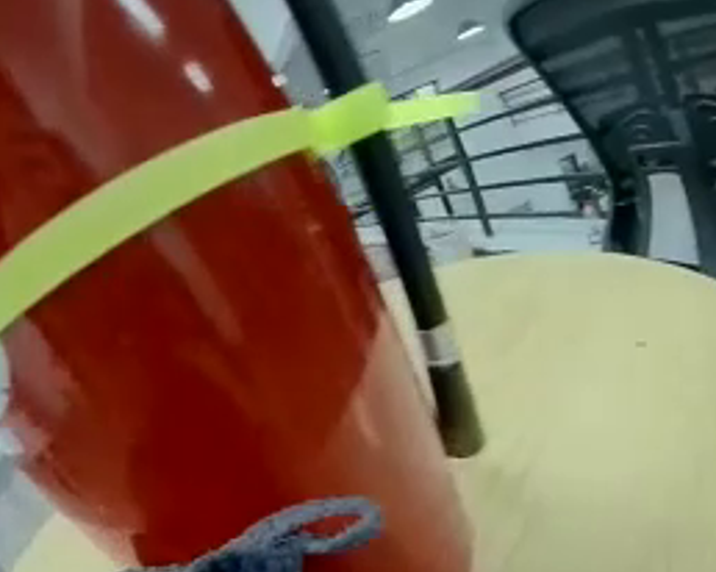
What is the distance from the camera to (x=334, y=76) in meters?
0.127

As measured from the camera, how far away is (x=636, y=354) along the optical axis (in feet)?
0.754

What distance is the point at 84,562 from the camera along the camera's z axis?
0.741 ft

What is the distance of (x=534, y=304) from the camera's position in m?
0.334

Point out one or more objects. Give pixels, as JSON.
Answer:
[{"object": "yellow band", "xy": [140, 217]}, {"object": "black hose", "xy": [306, 20]}]

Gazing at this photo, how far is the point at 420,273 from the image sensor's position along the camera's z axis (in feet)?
0.509

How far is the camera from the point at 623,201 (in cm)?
86.9

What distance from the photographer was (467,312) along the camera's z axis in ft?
1.212

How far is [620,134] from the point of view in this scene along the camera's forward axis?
79.3 cm
